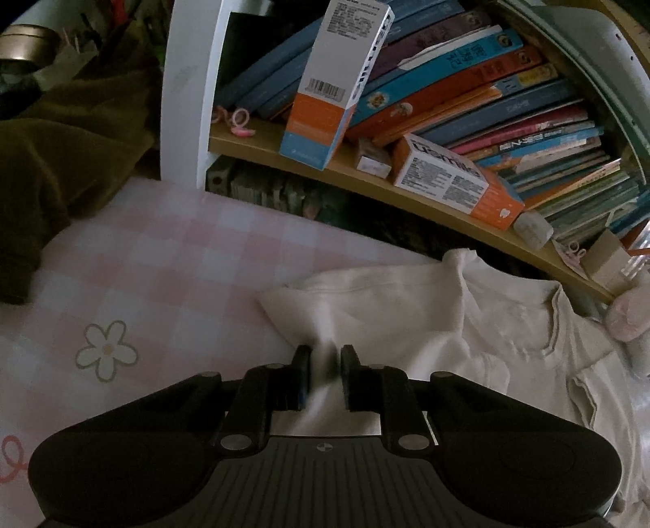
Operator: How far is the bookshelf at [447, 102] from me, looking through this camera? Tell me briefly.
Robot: The bookshelf at [447, 102] has a depth from the camera of 24.0 cm.
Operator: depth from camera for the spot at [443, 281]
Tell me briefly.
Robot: Measured from the camera, the spot at [443, 281] is 23.5 cm away.
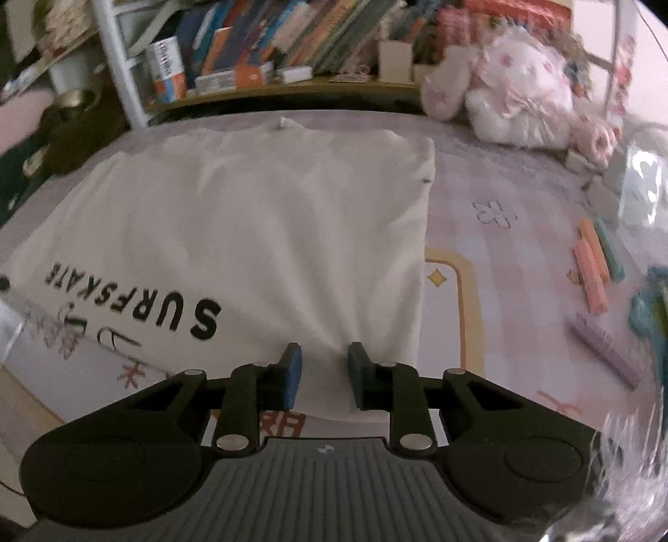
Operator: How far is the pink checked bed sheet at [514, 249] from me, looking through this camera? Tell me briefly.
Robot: The pink checked bed sheet at [514, 249] has a depth from the camera of 22.2 cm.
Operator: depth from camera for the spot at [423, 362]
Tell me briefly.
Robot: Measured from the camera, the spot at [423, 362] is 17.3 cm away.
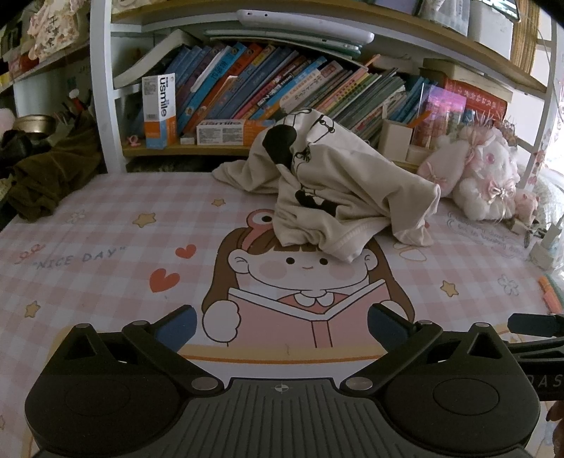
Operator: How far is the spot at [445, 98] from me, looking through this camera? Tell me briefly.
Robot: The spot at [445, 98] has a depth from the camera of 40.6 cm.
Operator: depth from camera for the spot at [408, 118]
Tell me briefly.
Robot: Measured from the camera, the spot at [408, 118] is 44.9 cm away.
